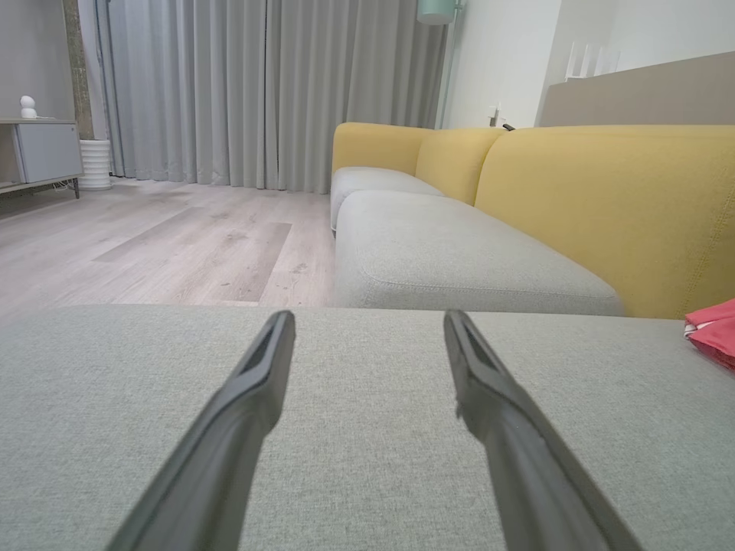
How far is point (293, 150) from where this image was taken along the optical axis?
3.50 metres

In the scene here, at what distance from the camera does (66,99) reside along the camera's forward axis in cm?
266.4

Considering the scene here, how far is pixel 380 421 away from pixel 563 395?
16.2 centimetres

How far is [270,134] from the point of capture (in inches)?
135.45

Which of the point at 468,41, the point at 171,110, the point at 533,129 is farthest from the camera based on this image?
the point at 171,110

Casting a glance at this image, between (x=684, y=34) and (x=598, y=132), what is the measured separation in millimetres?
738

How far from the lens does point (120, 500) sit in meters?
0.19

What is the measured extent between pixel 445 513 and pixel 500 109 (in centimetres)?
237.2

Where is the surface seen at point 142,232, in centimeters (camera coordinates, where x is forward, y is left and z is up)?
(191.7, 115.9, 22.3)

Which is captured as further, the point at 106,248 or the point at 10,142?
the point at 10,142

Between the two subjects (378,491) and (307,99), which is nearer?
(378,491)

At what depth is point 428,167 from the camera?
2.45m

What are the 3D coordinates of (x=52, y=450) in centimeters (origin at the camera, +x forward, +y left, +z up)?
(21.7, 19.4, -10.8)

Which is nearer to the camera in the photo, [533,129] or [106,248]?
[533,129]

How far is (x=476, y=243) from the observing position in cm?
84.7

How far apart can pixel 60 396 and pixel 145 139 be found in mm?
3777

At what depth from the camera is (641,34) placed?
148.6cm

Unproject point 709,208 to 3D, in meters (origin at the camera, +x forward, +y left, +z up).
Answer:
(0.642, -0.601, 0.119)

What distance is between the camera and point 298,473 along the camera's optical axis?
0.713ft

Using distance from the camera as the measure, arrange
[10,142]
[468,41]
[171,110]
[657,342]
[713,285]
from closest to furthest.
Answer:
[657,342], [713,285], [10,142], [468,41], [171,110]

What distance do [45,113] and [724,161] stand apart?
3.47m

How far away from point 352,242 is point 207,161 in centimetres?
306.3

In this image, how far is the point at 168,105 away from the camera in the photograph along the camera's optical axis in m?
3.28
